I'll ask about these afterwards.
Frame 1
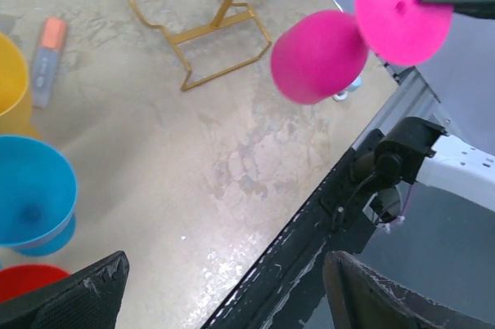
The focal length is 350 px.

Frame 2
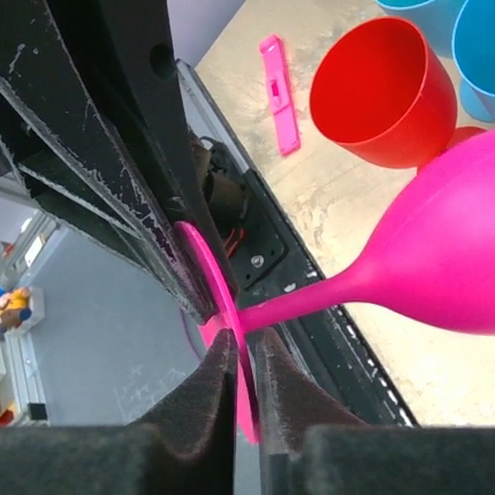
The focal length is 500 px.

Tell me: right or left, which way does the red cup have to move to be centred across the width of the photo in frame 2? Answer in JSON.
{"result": "left"}
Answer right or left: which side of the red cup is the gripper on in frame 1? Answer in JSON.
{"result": "right"}
